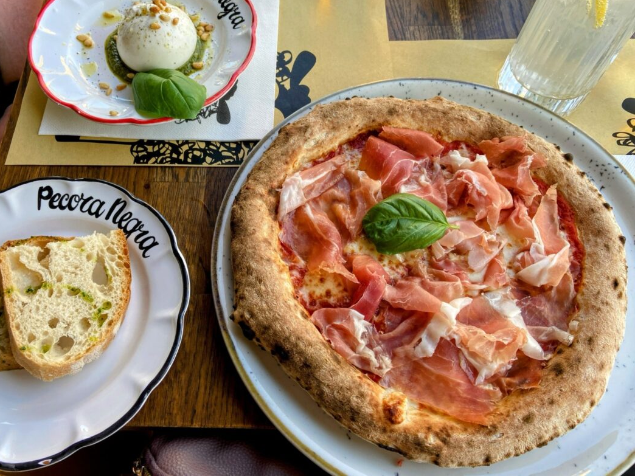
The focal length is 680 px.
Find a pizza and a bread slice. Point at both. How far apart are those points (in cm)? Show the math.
Pizza: at (435, 301), depth: about 45.6 cm
Bread slice: at (65, 301), depth: about 47.3 cm
Offset in the image plane: about 25.5 cm
Depth offset = 47.3 - 45.6 = 1.7 cm
Straight-line distance = sqrt(offset in the image plane^2 + depth offset^2) = sqrt(25.5^2 + 1.7^2) = 25.6 cm
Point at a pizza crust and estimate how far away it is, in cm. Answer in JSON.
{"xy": [357, 388], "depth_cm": 42.4}
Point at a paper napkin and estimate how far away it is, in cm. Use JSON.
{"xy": [223, 112], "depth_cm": 59.1}
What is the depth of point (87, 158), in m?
0.570
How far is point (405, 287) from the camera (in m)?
0.472
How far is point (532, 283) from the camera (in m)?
0.475
